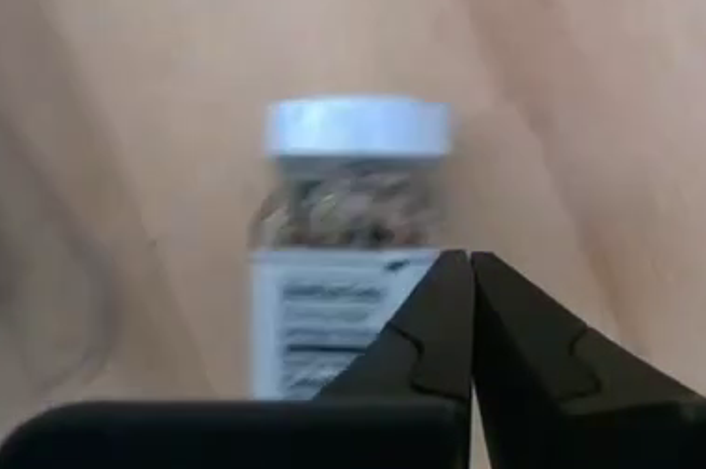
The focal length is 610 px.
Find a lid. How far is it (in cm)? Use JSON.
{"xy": [366, 125], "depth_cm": 12.3}
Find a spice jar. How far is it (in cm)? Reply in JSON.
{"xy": [345, 226], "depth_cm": 12.3}
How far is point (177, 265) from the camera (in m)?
0.17
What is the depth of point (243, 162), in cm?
17.0
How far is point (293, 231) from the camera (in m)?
0.12
